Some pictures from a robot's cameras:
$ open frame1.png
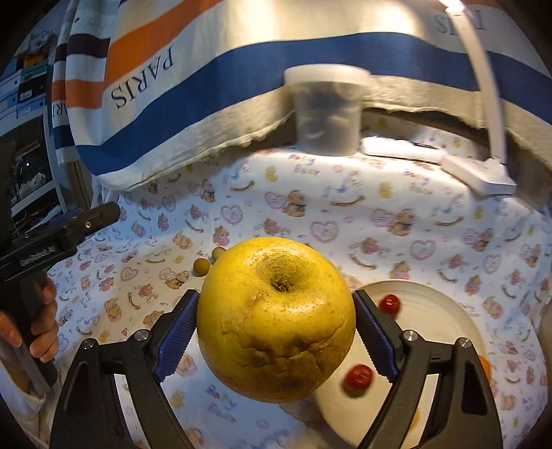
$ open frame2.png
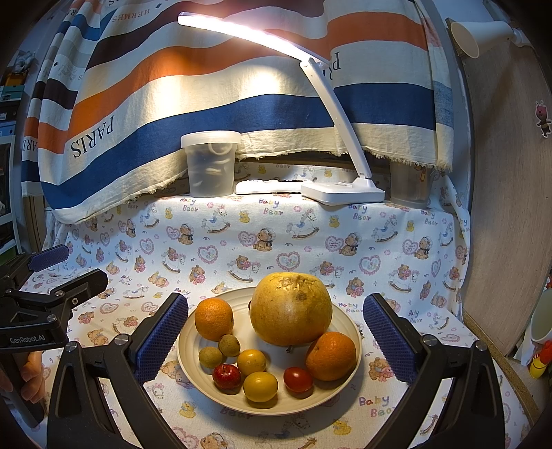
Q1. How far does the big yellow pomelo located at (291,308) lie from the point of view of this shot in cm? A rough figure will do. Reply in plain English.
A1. Around 18 centimeters.

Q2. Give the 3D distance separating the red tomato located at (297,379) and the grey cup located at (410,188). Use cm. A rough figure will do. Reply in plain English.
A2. About 32 centimeters apart.

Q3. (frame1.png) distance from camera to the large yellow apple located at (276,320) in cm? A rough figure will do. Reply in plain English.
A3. The large yellow apple located at (276,320) sits about 8 centimeters away.

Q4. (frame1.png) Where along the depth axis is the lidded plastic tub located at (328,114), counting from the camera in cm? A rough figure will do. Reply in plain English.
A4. Close to 20 centimeters.

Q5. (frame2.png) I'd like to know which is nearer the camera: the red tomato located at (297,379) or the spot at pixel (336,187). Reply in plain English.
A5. That's the red tomato located at (297,379).

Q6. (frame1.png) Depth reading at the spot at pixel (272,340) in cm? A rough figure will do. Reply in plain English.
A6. Maybe 8 centimeters.

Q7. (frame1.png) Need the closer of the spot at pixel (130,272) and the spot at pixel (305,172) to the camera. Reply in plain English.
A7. I'd say the spot at pixel (305,172).

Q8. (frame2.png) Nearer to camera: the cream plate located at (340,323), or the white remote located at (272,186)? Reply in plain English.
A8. The cream plate is in front.

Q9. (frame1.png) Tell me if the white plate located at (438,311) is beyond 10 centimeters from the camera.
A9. yes

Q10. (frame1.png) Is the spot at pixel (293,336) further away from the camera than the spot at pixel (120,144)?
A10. no

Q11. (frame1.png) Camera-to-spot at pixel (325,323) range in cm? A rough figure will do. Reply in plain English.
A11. The camera is 8 centimeters from the spot at pixel (325,323).

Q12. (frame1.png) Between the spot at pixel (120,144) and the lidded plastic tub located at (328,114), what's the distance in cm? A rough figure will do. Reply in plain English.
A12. Around 31 centimeters, point to point.

